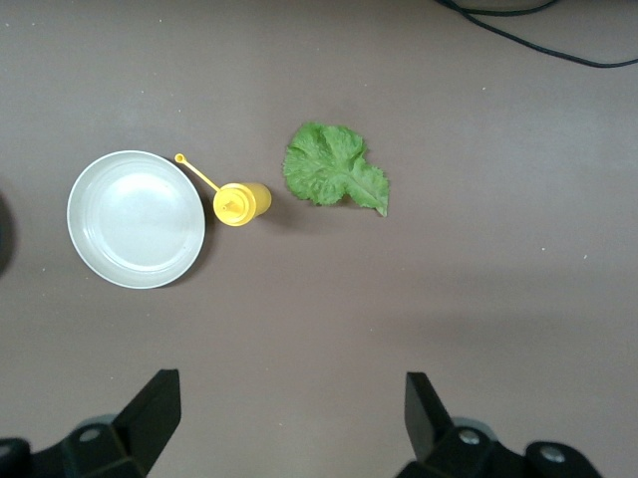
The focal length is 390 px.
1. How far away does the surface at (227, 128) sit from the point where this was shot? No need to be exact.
about 22 in
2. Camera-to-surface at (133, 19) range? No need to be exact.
about 21 in
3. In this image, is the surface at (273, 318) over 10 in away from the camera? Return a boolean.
true
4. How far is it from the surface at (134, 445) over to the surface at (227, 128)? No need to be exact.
about 20 in
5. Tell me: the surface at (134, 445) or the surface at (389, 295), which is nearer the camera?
the surface at (134, 445)
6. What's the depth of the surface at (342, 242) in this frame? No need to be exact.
about 23 in
